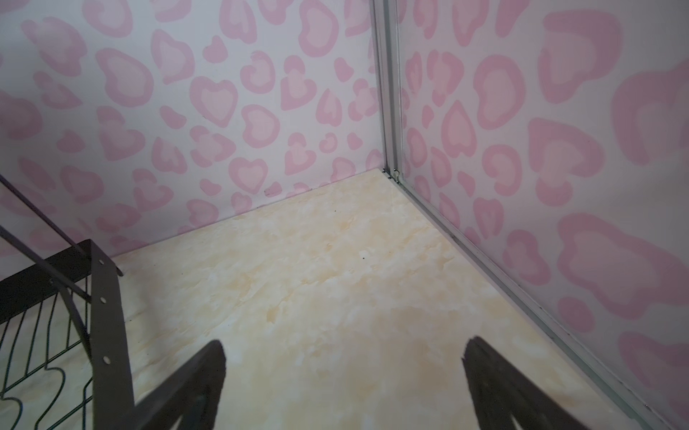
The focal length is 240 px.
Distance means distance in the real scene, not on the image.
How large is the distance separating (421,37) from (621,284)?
1.169ft

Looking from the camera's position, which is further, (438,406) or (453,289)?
(453,289)

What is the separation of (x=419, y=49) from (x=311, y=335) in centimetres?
40.0

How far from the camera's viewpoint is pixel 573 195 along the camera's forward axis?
0.718ft

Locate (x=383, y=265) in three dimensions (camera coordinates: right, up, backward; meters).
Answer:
(0.052, -0.059, -0.309)

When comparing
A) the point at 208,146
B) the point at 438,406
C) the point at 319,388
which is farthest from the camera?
the point at 208,146

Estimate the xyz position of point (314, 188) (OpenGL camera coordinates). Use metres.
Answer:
(-0.060, 0.058, -0.530)

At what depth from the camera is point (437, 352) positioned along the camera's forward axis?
0.22m

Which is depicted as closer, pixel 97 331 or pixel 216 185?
pixel 97 331

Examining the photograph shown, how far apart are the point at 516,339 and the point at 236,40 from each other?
506 millimetres

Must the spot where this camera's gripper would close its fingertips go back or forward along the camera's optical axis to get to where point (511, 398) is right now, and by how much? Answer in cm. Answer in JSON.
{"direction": "back", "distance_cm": 3.0}

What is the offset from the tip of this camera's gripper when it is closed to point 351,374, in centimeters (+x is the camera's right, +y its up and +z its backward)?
(0.9, -8.5, -12.5)

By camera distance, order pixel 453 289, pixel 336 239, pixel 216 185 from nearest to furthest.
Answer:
pixel 453 289 → pixel 336 239 → pixel 216 185

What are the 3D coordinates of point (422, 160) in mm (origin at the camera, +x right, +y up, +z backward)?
(149, 98, -446)

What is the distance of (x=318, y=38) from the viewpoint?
0.40 m

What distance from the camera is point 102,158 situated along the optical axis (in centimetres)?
39.9

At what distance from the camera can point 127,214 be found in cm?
45.0

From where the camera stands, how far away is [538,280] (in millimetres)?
276

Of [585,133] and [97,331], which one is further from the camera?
[97,331]

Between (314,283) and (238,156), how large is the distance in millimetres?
287

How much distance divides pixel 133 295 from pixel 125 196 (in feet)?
0.61

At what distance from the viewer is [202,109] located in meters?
0.40

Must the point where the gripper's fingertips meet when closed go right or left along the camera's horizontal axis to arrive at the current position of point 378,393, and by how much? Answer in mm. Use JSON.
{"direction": "right", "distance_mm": 32}

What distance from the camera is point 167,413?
6.6 centimetres

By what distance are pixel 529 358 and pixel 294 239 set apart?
0.996 ft

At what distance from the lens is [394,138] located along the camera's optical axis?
493 mm

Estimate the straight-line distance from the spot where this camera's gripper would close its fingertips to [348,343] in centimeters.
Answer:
16.3
